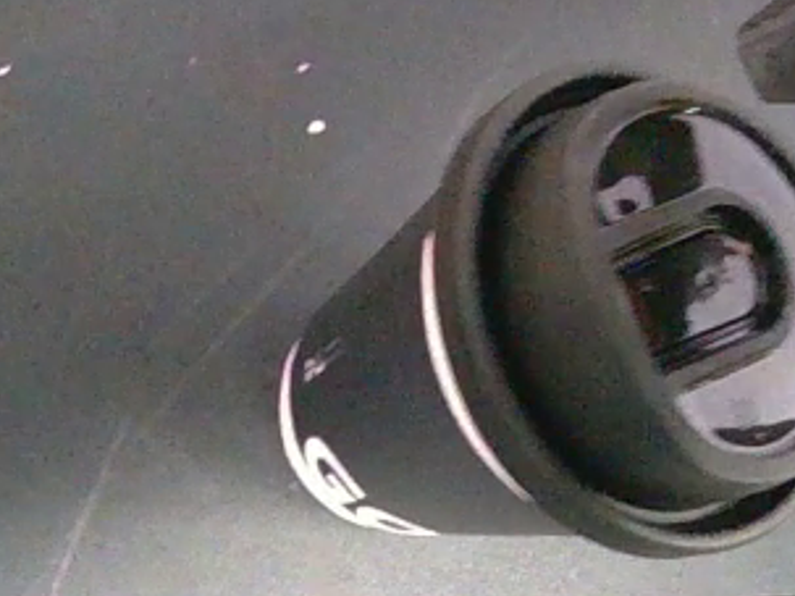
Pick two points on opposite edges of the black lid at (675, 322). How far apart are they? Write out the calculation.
Physical size ≈ 6.8 cm
Opposite edges: (607, 93), (729, 500)
Size in the image = sqrt((729 - 607)^2 + (500 - 93)^2) = 425 px
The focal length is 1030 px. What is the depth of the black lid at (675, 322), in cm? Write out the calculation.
Distance from the camera = focal length * physical size / size in the image = 1030 * 6.8 / 425 = 16.5 cm
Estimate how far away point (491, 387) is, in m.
0.16
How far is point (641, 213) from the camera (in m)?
0.16
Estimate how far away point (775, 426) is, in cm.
16.9
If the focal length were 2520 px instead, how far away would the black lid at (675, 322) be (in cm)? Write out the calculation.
Distance from the camera = focal length * physical size / size in the image = 2520 * 6.8 / 425 = 40.3 cm
